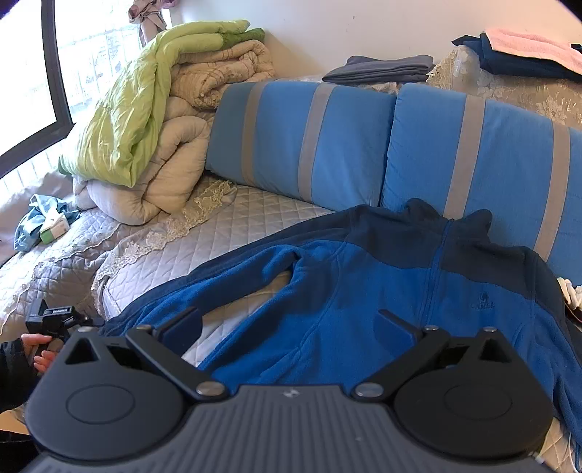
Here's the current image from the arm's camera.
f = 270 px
The striped blue cushions at (302, 145) further away than the surface at (228, 279)?
Yes.

Which is the more faraway one, the surface at (372, 35) or the whole fleece jacket at (363, 291)?
surface at (372, 35)

Which one is more in the foreground, the surface at (235, 144) or the surface at (476, 166)?
surface at (476, 166)

How far apart, point to point, are the whole fleece jacket at (363, 291) and the surface at (372, 35)? (Unit: m) Number only.
0.85

